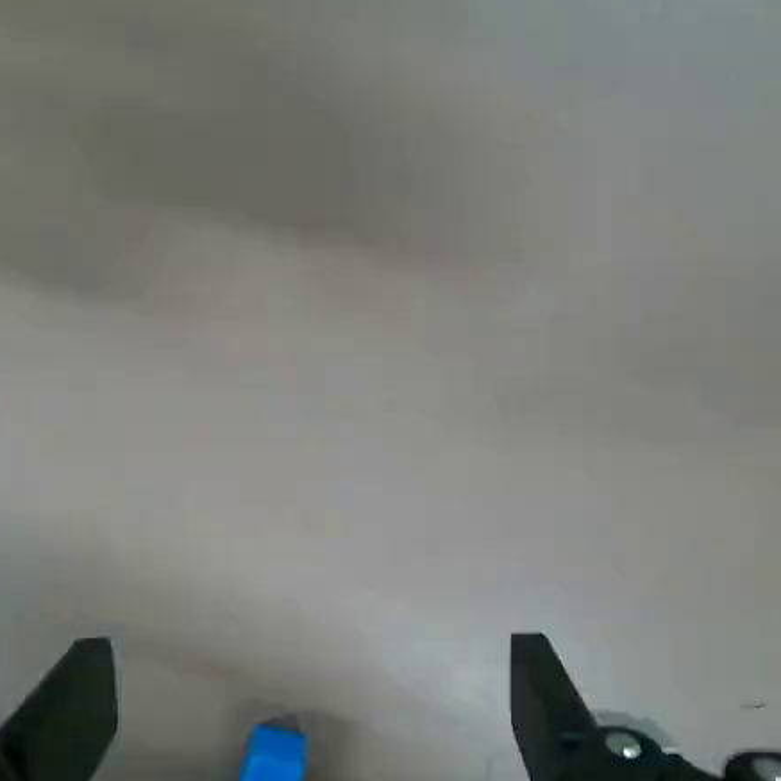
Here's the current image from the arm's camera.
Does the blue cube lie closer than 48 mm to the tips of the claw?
nope
